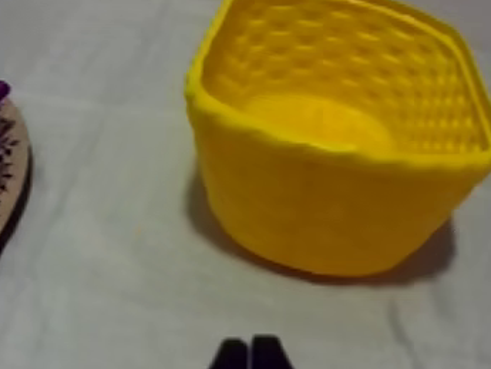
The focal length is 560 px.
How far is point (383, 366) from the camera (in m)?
0.303
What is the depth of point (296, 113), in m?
0.453
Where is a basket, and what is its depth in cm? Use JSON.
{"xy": [329, 178], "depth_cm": 26.7}
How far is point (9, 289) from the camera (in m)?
0.296
